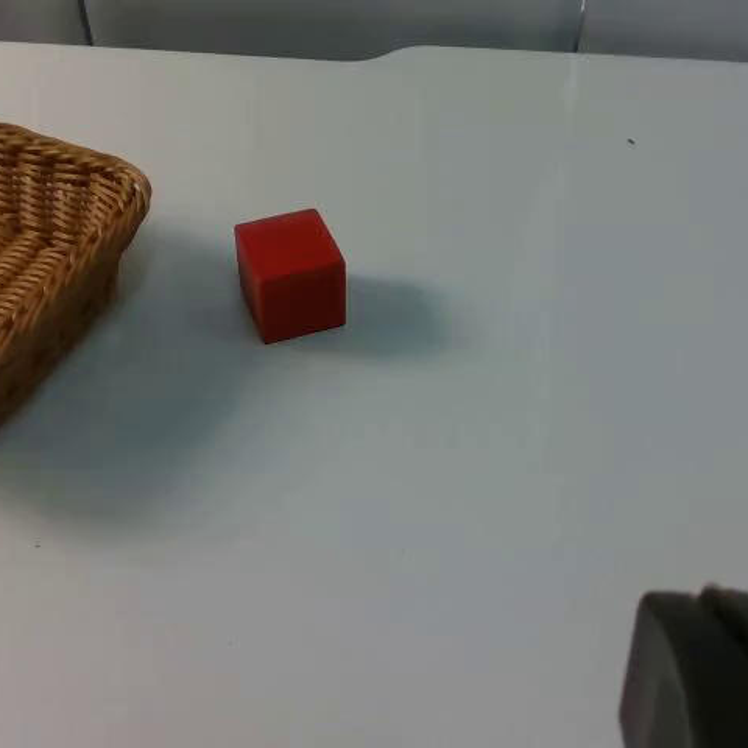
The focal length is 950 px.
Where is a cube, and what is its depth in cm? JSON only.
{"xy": [293, 268], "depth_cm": 50.3}
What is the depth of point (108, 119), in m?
0.686
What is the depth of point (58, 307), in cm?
47.5
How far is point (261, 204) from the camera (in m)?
0.621
